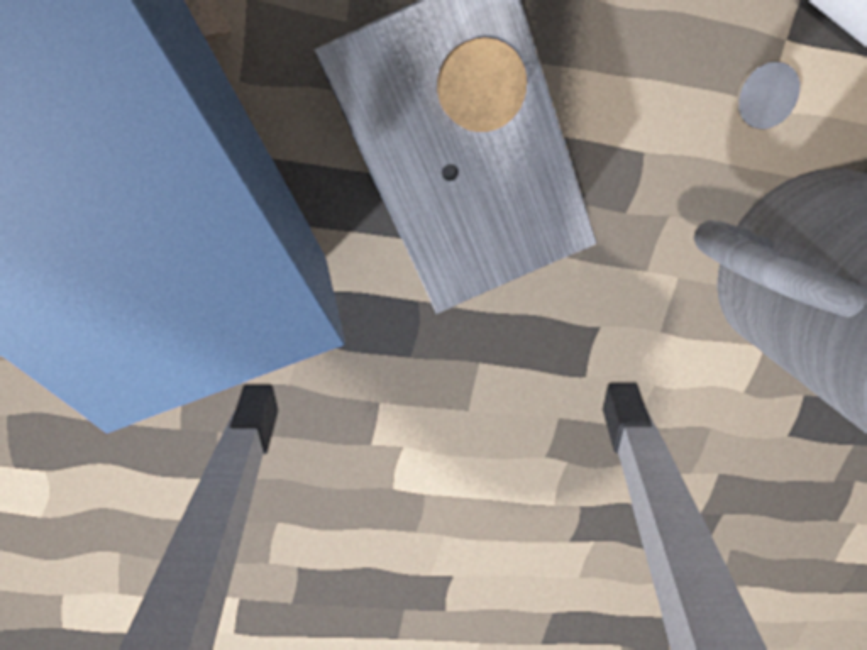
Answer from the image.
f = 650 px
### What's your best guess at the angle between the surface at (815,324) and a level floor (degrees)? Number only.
90

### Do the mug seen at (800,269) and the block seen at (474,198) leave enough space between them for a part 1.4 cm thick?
yes

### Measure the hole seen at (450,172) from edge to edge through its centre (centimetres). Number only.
0.5

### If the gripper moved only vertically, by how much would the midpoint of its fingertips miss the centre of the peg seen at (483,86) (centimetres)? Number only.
7.0

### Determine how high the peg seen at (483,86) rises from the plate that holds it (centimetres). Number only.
0.7

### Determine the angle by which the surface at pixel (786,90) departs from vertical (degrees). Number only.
90

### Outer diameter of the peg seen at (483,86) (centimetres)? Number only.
2.4

